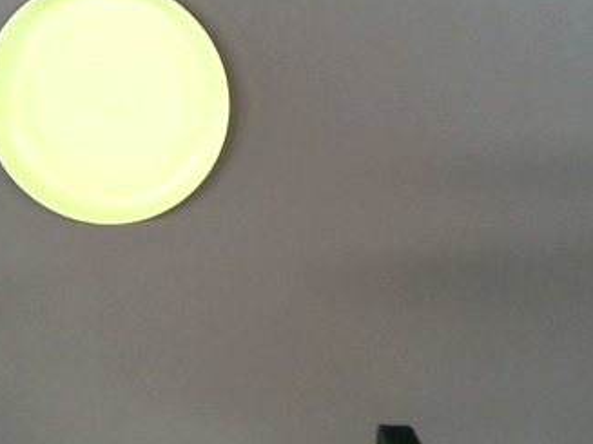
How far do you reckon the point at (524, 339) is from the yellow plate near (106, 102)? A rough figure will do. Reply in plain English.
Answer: The point at (524, 339) and the yellow plate near (106, 102) are 39 centimeters apart.
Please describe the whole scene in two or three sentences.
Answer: A bright yellow-green plate, partly cut off by the frame, rests in the upper left on a plain grey surface. The remainder of the surface is bare apart from soft shadows. A small black shape, possibly part of the gripper, protrudes into view at the bottom edge.
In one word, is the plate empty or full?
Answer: Empty
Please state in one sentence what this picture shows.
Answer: The picture shows a round yellow-green plate on a plain grey surface, with a small dark object partly visible at the bottom edge.
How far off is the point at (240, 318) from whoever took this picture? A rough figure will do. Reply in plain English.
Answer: Seen from the camera, the point at (240, 318) lies at a depth of 58 centimeters.
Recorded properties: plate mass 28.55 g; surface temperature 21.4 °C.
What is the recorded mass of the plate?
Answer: 28.55 g
